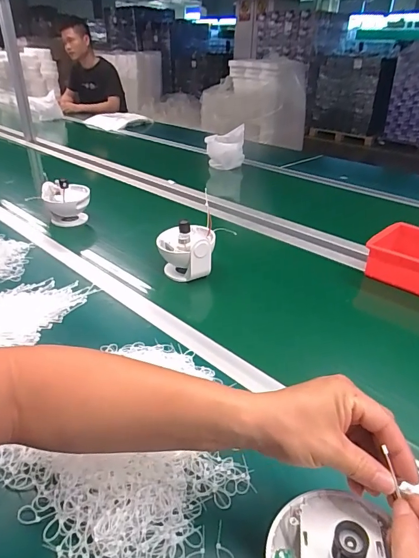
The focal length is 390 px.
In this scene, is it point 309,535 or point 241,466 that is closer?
point 309,535

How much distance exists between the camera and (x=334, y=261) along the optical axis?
0.893 meters

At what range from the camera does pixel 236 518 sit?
1.304 feet

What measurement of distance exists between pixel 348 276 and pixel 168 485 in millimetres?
618

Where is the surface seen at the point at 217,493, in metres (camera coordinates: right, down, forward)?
(0.008, 0.228, 0.415)

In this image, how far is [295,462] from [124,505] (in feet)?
0.617

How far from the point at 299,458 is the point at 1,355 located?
268mm

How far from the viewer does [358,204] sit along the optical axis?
1.524 m

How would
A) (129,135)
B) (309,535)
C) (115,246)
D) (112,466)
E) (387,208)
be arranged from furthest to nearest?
(129,135) → (387,208) → (115,246) → (112,466) → (309,535)

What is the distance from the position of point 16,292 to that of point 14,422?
44.5cm

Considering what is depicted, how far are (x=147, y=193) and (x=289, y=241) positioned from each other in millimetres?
581

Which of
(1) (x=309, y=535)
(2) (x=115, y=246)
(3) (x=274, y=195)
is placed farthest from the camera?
(3) (x=274, y=195)

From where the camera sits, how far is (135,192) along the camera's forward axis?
1382 mm

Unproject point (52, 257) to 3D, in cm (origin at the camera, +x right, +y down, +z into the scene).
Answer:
(-35.3, -4.8, 88.0)

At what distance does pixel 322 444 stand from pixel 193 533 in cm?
17.8

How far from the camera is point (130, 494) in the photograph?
393 mm

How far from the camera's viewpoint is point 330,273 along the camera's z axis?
885mm

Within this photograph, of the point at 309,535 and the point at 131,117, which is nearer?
the point at 309,535

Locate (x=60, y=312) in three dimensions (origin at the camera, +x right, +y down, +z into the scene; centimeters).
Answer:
(-26.0, 5.9, 68.3)

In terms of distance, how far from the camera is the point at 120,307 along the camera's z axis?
2.339 ft

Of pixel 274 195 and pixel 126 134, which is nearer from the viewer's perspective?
pixel 274 195

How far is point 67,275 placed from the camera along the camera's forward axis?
0.806 metres

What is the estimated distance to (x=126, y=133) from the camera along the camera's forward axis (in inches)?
88.02
